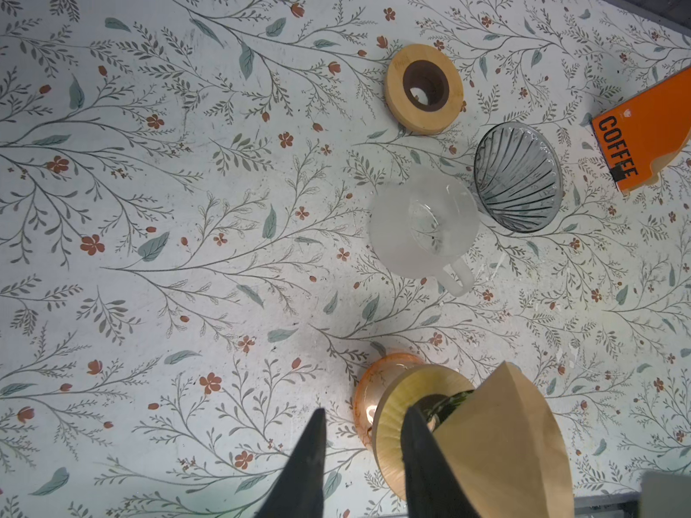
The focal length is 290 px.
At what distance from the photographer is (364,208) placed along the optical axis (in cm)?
34.2

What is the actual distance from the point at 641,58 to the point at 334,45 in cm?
52.5

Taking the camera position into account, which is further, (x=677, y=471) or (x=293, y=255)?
(x=677, y=471)

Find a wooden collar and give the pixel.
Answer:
(397, 404)

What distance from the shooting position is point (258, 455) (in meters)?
0.30

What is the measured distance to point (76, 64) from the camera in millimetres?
300

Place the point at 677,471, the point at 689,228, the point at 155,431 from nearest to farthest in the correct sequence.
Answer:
the point at 155,431 < the point at 677,471 < the point at 689,228

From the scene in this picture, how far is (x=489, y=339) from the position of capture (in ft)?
1.17

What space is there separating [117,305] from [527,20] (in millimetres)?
624

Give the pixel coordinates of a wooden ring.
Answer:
(423, 89)

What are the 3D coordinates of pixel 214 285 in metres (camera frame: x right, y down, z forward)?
(-0.131, 0.026, 0.304)

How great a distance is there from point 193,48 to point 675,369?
2.507ft

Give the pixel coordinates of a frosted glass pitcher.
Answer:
[425, 229]

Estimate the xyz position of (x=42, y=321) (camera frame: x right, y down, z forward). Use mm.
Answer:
(-267, 52, 276)

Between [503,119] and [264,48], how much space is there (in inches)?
12.54

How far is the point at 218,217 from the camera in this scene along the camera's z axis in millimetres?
311

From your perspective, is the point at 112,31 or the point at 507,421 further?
the point at 112,31

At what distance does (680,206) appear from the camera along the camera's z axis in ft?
1.45

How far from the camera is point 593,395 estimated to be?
0.38 meters

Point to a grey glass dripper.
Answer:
(516, 177)

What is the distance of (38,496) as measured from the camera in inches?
10.37
